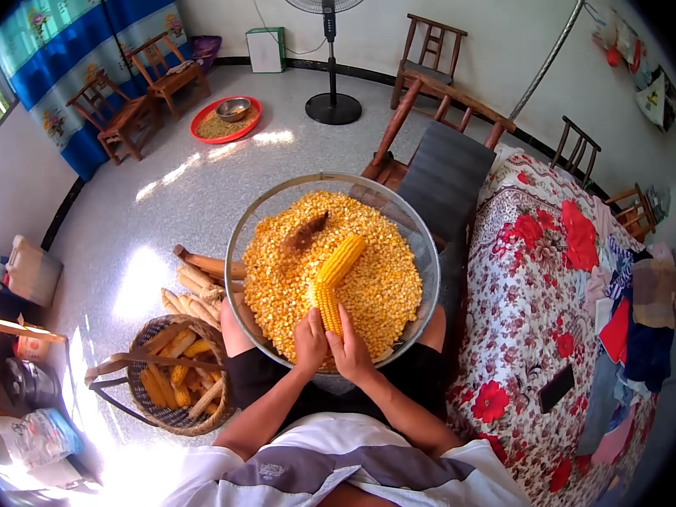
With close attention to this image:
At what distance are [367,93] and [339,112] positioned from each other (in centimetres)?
41.6

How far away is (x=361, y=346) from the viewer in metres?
0.467

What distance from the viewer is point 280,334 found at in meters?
0.545

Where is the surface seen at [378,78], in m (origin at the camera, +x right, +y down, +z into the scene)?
(0.337, -1.389, 1.717)

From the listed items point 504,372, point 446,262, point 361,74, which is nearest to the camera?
point 504,372

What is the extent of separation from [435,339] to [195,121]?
5.854ft

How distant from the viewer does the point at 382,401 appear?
0.426m

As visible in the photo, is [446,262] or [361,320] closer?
[361,320]

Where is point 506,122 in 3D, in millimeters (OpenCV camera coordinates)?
(544, -417, 625)

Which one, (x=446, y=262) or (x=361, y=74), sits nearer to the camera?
(x=446, y=262)

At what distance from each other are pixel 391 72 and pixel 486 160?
121.5cm

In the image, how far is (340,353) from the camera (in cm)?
45.6

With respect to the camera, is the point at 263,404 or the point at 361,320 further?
the point at 361,320

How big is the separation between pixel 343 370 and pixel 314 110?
1.529 meters

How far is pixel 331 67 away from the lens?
120.5 cm

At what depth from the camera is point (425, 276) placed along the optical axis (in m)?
0.653

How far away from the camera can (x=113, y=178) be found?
1.179 meters

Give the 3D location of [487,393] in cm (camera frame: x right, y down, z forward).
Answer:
(37.1, 34.0, 49.4)

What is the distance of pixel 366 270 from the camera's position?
62.4cm

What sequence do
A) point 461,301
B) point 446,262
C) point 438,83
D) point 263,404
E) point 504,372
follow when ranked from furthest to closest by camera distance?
point 446,262
point 461,301
point 438,83
point 504,372
point 263,404

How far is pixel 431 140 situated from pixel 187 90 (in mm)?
1850

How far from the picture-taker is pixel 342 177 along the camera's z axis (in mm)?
696

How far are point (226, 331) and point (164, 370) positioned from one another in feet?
1.629
